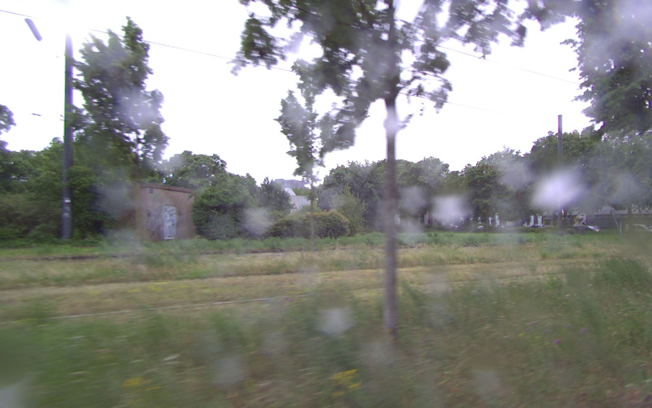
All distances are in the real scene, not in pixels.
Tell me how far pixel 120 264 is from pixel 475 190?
1678 inches

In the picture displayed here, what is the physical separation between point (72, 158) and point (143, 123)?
1224cm

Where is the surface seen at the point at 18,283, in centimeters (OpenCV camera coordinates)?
(-688, 172, 868)

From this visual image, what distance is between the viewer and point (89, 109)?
1148 cm

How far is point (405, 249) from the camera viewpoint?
48.7 feet

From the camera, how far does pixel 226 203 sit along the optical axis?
23715 mm

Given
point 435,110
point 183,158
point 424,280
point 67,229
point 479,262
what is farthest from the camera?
point 183,158

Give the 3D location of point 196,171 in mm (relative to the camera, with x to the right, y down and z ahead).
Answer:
(-12048, -2905, 35870)

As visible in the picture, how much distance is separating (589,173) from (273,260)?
41706mm

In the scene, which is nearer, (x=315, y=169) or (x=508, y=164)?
(x=315, y=169)

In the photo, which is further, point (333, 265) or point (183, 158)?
point (183, 158)

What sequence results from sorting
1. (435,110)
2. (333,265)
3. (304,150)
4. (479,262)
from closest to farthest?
(435,110) → (333,265) → (479,262) → (304,150)

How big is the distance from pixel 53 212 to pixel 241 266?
53.0 ft

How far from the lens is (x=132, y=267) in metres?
10.6

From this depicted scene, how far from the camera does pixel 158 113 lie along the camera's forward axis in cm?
1190

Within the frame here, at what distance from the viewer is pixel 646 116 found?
21.1 feet

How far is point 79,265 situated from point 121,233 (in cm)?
1322

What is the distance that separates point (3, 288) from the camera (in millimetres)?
8082

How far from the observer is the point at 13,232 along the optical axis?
19.4m

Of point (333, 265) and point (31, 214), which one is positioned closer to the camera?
point (333, 265)

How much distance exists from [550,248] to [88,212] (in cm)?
2373

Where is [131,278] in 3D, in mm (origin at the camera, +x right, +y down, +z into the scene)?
(-4868, 1799, 9604)

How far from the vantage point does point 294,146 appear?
528 inches
